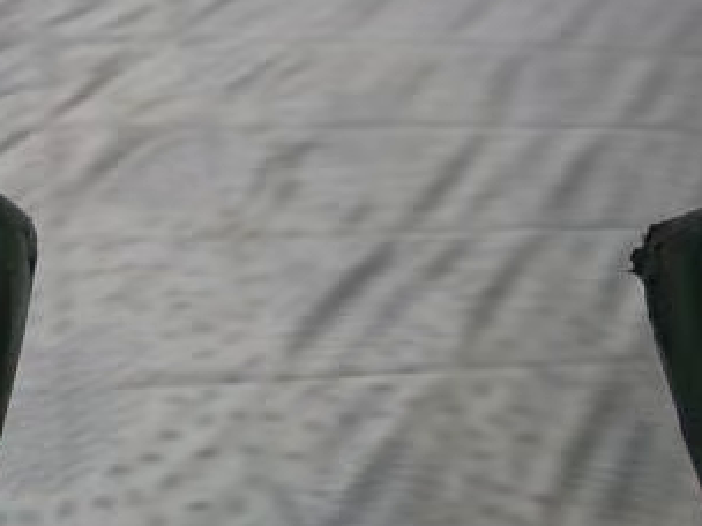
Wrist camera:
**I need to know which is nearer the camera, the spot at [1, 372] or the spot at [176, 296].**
the spot at [1, 372]

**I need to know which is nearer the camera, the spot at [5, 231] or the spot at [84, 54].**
the spot at [5, 231]

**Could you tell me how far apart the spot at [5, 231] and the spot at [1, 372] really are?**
1.4 centimetres

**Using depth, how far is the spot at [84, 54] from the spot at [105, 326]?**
22.6 centimetres

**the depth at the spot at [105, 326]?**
45.4 centimetres

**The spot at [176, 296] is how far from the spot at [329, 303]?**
7.9 centimetres

